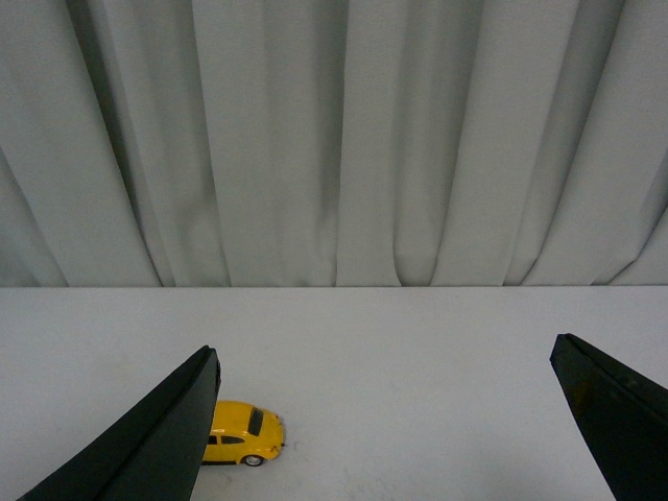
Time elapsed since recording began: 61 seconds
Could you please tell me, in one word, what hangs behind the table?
Curtain
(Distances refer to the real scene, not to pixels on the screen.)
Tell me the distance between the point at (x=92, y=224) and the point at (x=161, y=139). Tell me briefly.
Looks like 15 centimetres.
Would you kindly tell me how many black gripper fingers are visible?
Two gripper fingers
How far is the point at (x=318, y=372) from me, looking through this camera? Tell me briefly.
Around 44 centimetres.
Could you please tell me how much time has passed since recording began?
61 seconds
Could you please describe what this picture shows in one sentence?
A small yellow toy car sits on a white surface, partly hidden by one of two black gripper fingers, with a pale grey curtain in the background.
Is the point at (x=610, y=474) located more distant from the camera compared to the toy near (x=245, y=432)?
no
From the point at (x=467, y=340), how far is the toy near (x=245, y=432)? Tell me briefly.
Looks like 27 centimetres.
